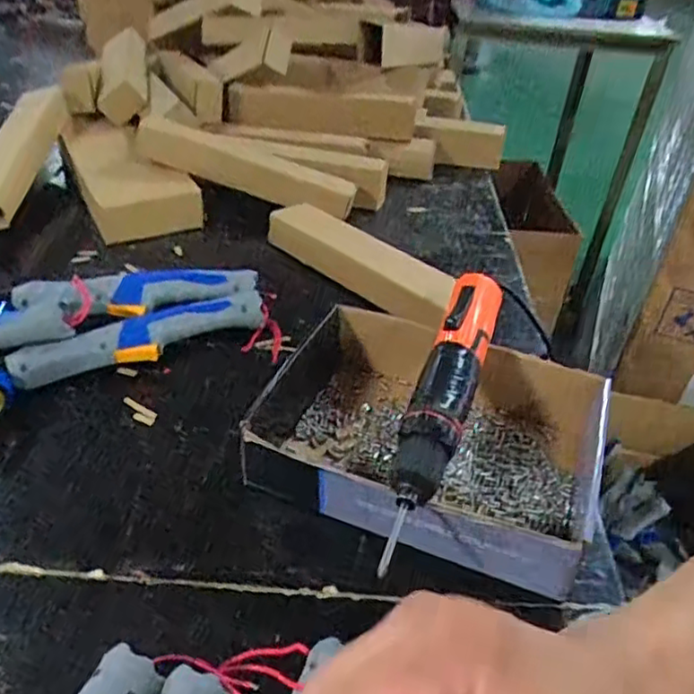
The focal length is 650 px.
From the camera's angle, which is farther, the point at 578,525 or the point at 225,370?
the point at 225,370

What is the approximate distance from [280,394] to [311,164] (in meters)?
0.43

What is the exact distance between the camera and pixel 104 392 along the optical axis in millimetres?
557

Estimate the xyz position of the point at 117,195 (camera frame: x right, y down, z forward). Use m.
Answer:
(-0.288, -0.191, 0.814)

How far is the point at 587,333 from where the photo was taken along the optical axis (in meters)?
2.15

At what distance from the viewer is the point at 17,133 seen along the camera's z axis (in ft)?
2.82

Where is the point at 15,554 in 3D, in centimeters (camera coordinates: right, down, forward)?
(-22.4, 14.1, 44.0)

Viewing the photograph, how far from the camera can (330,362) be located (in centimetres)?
56.7

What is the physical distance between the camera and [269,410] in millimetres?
544

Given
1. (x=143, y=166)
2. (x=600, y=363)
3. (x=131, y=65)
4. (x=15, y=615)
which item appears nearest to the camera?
(x=15, y=615)

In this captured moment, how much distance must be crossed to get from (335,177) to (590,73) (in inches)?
44.86

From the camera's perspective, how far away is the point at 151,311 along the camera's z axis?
622 mm

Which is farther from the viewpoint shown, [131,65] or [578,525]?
[131,65]

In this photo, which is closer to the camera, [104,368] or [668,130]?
[104,368]

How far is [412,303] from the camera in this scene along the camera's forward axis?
63.9 cm

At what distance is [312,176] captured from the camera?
0.88 metres

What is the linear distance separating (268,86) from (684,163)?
1.09m

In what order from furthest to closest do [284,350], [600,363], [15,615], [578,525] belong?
[600,363]
[284,350]
[578,525]
[15,615]

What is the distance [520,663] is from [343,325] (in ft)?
1.25

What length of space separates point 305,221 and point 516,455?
0.36 metres

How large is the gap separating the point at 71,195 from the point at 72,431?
1.372 feet

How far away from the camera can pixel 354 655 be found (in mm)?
206

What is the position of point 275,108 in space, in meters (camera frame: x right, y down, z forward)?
(-0.112, -0.374, 1.020)
